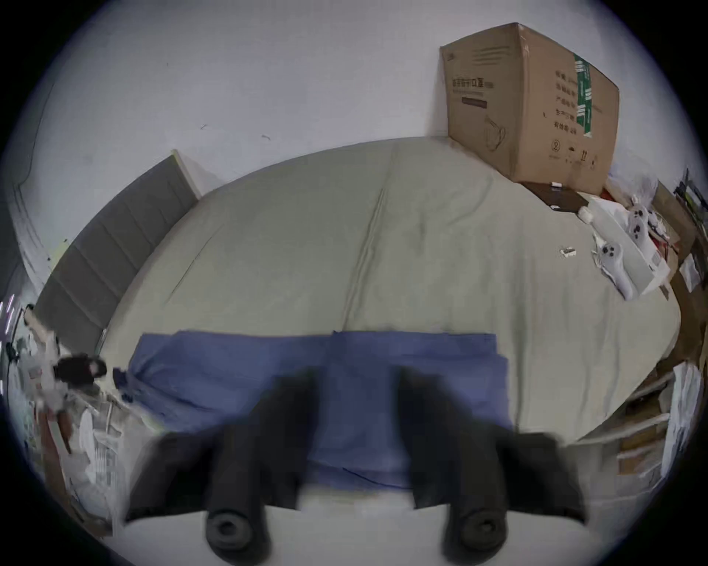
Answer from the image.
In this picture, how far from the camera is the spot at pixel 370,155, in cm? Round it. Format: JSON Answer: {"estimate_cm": 71}
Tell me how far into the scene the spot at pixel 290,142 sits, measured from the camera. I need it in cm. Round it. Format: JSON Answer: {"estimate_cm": 89}
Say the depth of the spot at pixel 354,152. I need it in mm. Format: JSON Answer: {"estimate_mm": 775}
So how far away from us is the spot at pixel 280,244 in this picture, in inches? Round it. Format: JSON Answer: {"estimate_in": 16}
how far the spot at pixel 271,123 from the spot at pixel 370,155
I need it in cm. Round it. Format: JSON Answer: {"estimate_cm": 57}
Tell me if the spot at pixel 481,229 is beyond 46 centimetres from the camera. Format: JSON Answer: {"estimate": false}
